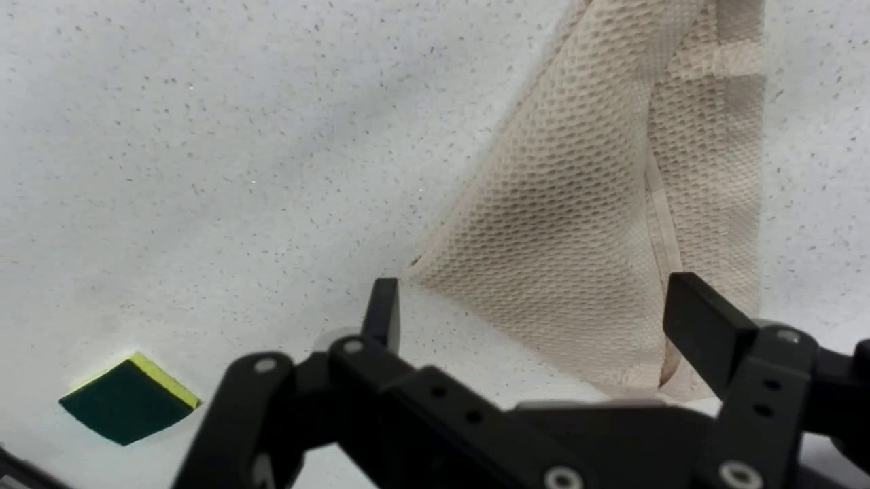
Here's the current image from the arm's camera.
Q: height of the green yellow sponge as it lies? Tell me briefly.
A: The green yellow sponge rises 1.8 centimeters from the countertop.
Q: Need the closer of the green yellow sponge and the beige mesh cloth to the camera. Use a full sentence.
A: Depth-wise, of the green yellow sponge and the beige mesh cloth, the nearer is the beige mesh cloth.
